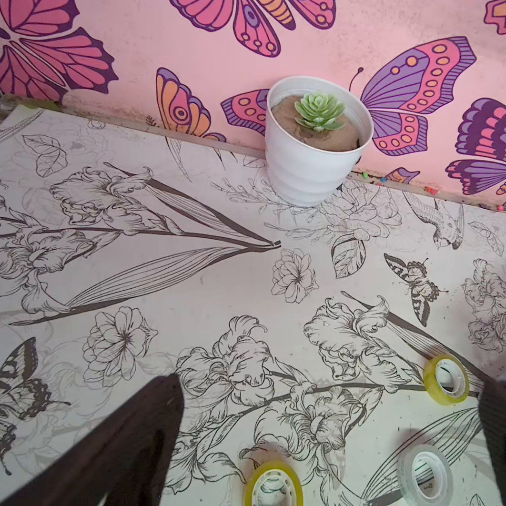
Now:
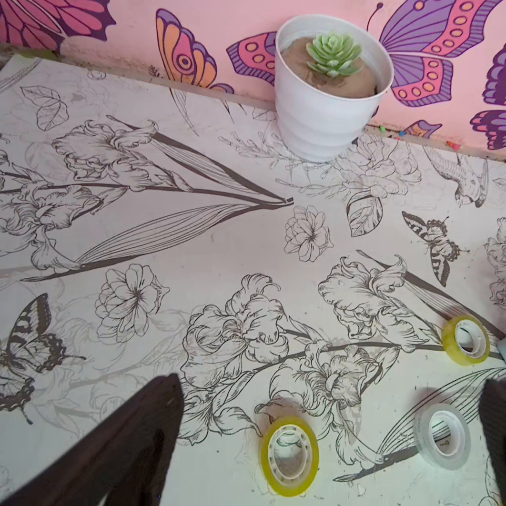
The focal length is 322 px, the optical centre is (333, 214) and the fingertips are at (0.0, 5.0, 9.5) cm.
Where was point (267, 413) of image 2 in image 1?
[252, 458]
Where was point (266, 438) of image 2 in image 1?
[250, 484]
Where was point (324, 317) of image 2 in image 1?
[309, 358]
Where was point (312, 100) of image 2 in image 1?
[299, 152]
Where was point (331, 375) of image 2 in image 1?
[316, 417]
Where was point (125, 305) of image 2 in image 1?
[113, 348]
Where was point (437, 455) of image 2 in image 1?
[420, 498]
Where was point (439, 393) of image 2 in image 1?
[422, 434]
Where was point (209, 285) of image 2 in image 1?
[197, 327]
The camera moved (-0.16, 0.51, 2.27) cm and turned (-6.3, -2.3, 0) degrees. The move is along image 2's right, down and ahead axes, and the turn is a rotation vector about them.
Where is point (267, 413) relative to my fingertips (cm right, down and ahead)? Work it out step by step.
Match in image 1: (252, 458)
Lens distortion: small
With the camera's turn undone = (252, 458) rotated by (6.3, 2.3, 0) degrees = (271, 405)
Shift in y = 405 - 413 = -8 px, too small to triangulate
Depth by eye: about 27.1 cm
Right of the camera: about -5.5 cm
Down from the camera: about 15.7 cm
From the fingertips = (right, down, depth) - fingertips = (-5.5, 15.7, 27.1) - (0.0, 5.0, 9.5) = (-5.5, 10.7, 17.6) cm
Between the fingers? no
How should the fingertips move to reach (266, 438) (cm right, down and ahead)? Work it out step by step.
Match in image 1: (250, 484)
Lens distortion: small, but non-square pixels can throw off triangulation
Depth by eye: about 25.0 cm
Right of the camera: about -5.2 cm
Down from the camera: about 16.3 cm
From the fingertips = (right, down, depth) - fingertips = (-5.2, 16.3, 25.0) - (0.0, 5.0, 9.5) = (-5.2, 11.3, 15.5) cm
Between the fingers? no
